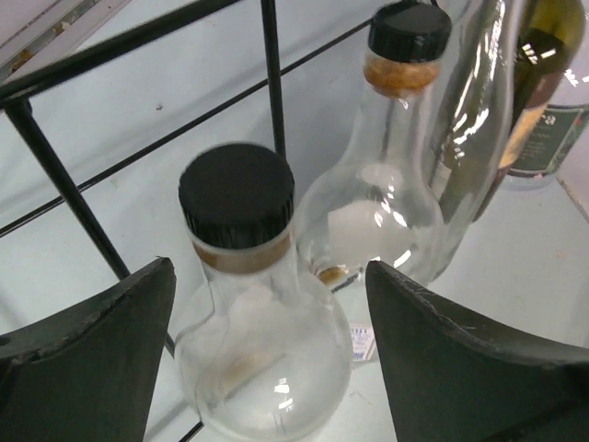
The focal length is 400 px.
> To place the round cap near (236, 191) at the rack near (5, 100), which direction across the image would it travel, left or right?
left
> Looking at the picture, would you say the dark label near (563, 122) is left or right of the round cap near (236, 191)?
right
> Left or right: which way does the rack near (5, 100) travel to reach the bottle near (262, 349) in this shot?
right
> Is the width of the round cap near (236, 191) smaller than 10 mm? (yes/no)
No
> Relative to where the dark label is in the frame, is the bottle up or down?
down
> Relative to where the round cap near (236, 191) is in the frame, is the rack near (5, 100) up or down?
up
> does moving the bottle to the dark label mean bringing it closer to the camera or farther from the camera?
farther
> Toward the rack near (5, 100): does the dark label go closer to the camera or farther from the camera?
closer
